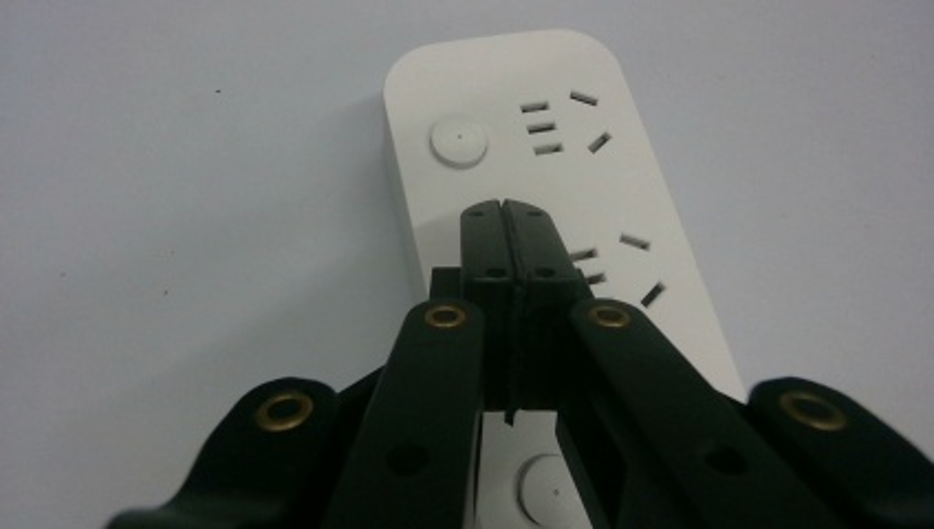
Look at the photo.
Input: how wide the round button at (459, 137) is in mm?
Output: 14mm.
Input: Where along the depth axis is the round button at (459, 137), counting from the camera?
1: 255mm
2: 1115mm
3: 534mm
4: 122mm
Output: 4
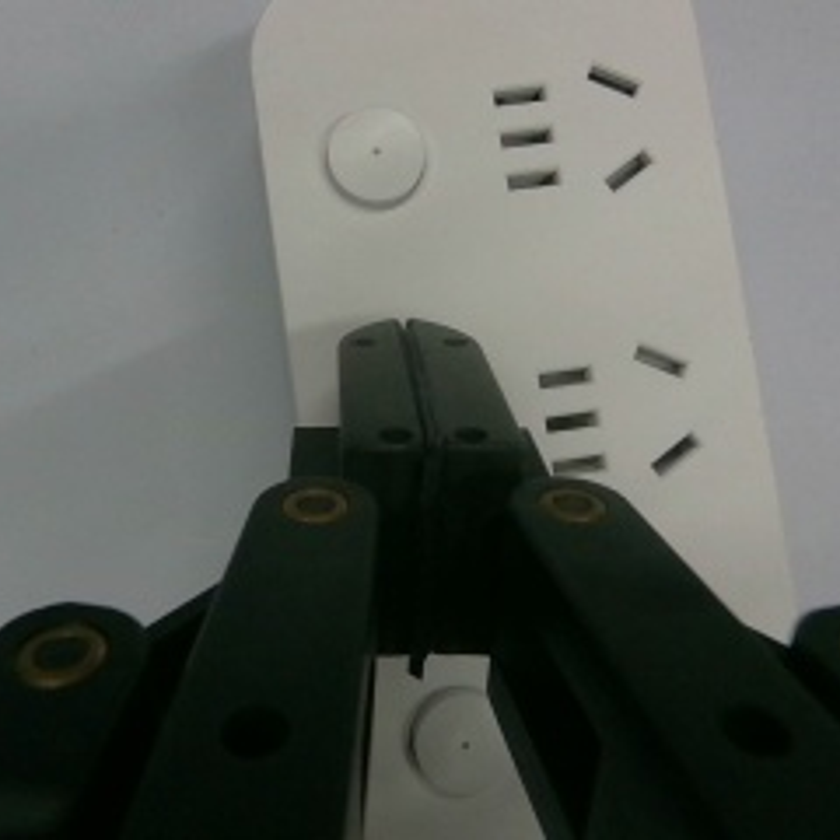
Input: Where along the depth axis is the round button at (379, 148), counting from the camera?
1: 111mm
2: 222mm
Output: 1
